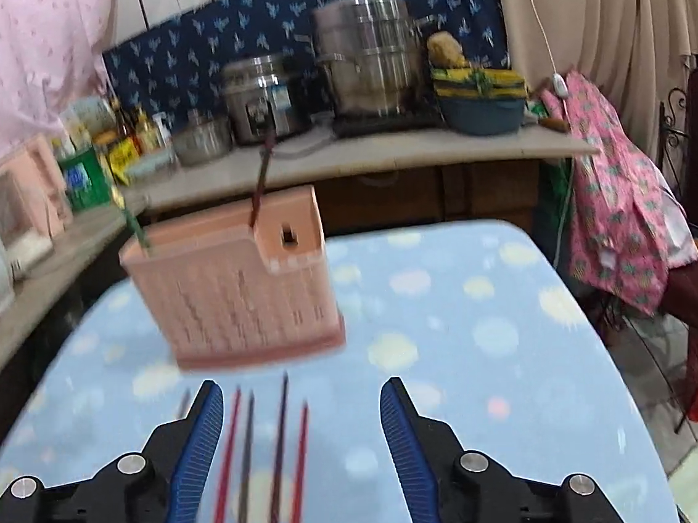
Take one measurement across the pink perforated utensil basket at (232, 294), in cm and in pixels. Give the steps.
Real size: about 16.1 cm
Opposite edges: (213, 208), (248, 364)
Size in the image = sqrt((248 - 213)^2 + (364 - 208)^2) = 160 px
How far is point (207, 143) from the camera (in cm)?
101.2
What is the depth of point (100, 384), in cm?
41.6
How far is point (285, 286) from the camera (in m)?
0.34
